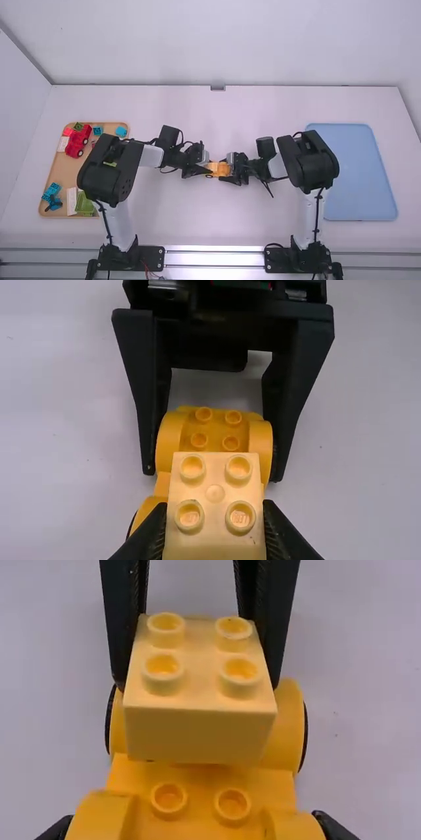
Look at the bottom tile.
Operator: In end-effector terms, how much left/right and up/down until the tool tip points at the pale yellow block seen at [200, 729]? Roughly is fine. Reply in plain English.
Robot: Pointing the fingers straight at the pale yellow block seen at [200, 729] calls for a shift of 0 centimetres right and 3 centimetres up.
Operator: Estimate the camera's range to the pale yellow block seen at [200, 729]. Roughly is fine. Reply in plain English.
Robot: The pale yellow block seen at [200, 729] appears at a camera distance of 8 centimetres.
